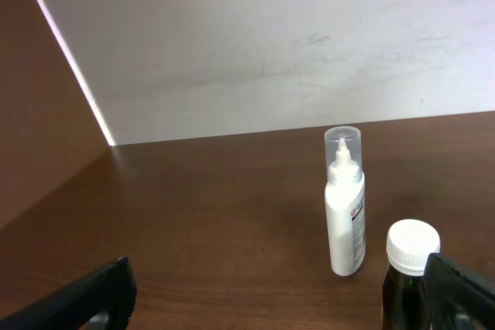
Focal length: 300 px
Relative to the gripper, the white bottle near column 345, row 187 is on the right.
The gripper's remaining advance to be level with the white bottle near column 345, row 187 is 14.2 cm.
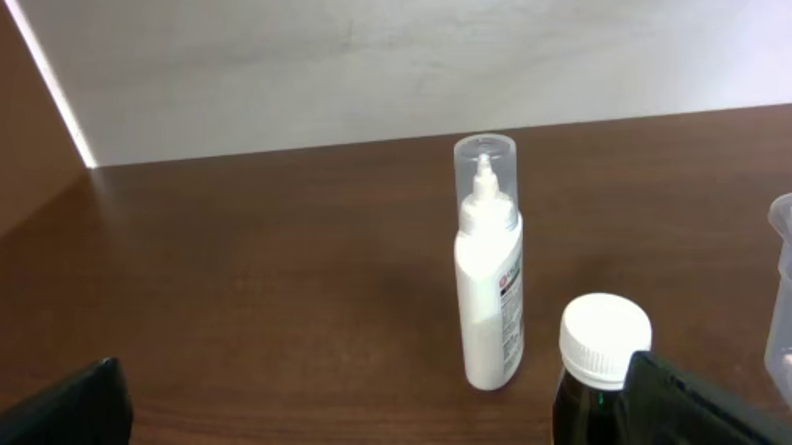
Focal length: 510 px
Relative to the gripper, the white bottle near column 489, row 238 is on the right.
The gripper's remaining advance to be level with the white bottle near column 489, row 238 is 14.2 cm.
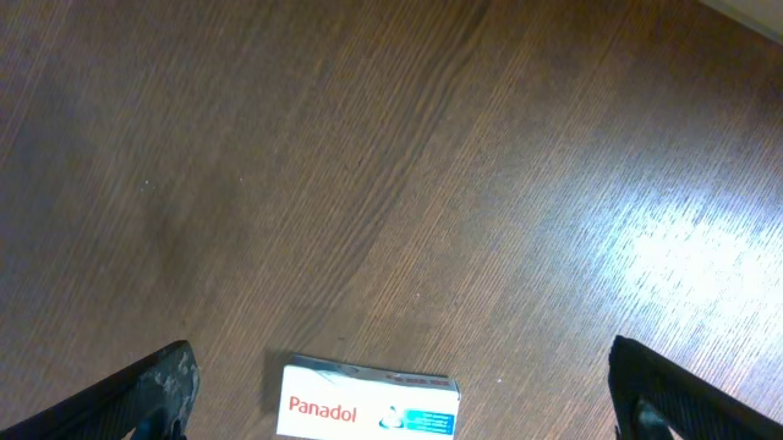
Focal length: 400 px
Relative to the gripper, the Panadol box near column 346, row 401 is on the left.
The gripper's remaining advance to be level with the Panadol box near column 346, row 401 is 12.0 cm.
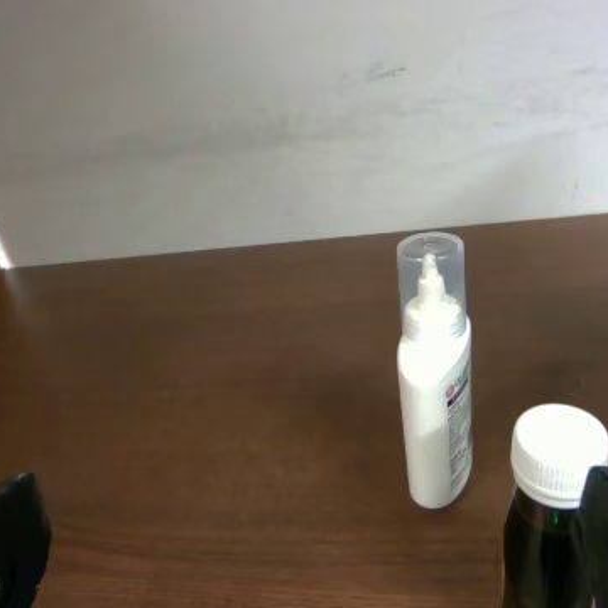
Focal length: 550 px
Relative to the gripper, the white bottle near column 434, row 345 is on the right.
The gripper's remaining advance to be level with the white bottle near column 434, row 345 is 14.2 cm.
